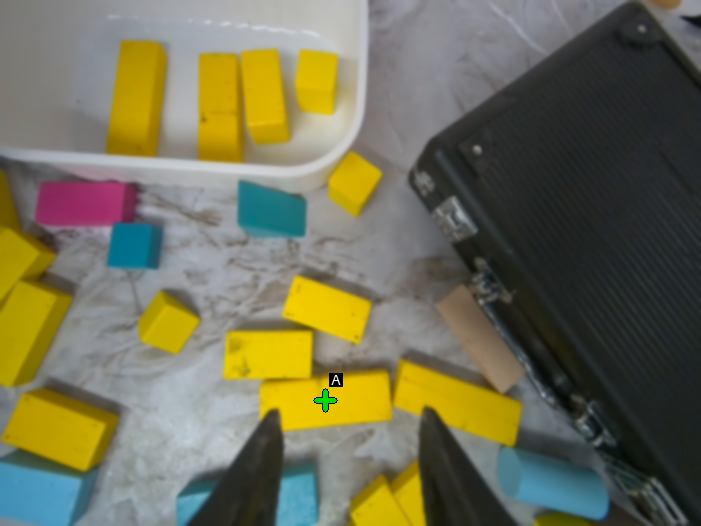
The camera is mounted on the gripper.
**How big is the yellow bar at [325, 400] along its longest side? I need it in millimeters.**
90mm

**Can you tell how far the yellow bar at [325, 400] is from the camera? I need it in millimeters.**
213mm

